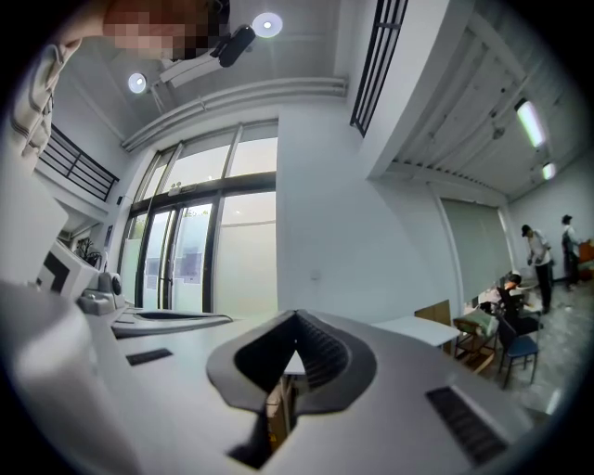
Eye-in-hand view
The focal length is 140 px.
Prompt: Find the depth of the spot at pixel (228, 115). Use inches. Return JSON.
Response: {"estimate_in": 82}

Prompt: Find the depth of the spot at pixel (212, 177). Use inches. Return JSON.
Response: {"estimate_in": 77}

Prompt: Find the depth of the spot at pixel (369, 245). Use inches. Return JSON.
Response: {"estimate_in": 53}

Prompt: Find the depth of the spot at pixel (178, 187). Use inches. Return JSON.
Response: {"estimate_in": 72}

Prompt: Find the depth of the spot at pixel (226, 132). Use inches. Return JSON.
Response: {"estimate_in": 93}

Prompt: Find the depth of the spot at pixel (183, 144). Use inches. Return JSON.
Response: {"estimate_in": 91}

